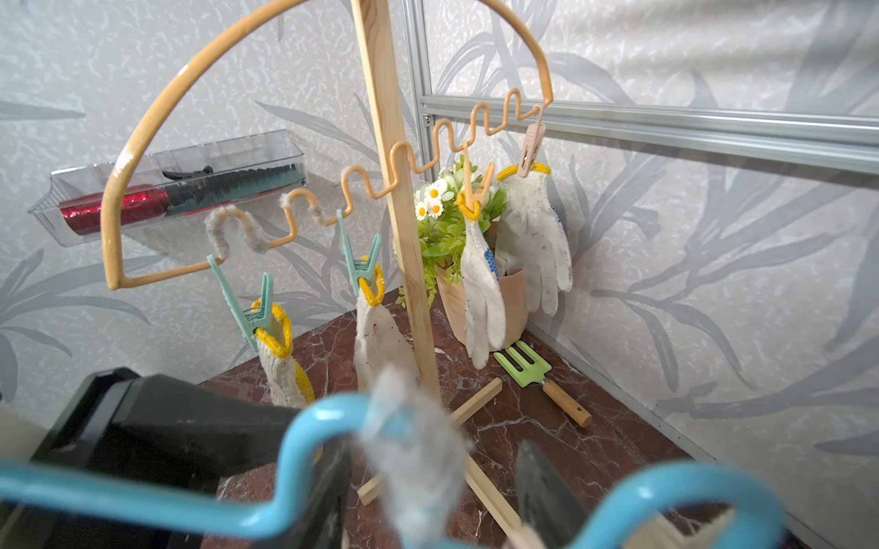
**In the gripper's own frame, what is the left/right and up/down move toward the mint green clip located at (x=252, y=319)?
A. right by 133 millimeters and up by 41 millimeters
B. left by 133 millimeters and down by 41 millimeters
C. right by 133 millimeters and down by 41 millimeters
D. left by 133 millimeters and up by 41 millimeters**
B.

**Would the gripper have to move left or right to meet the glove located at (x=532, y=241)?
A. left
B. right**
B.

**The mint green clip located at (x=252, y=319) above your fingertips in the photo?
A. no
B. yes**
B.

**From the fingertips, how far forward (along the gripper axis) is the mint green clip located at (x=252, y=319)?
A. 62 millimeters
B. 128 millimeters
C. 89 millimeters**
B.

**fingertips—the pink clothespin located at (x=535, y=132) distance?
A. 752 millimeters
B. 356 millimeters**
B.

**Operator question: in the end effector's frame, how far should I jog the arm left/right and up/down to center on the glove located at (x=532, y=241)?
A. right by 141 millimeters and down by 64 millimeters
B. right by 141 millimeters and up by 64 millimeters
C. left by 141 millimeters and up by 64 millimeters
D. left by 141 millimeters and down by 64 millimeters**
A.

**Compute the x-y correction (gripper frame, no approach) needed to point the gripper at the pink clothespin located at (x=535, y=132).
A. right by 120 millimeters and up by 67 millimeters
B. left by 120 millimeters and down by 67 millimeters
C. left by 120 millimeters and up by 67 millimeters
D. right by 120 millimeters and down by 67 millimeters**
A.

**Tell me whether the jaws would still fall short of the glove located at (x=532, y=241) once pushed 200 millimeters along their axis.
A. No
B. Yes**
B.

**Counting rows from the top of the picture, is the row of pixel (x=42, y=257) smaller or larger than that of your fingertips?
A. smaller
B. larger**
A.

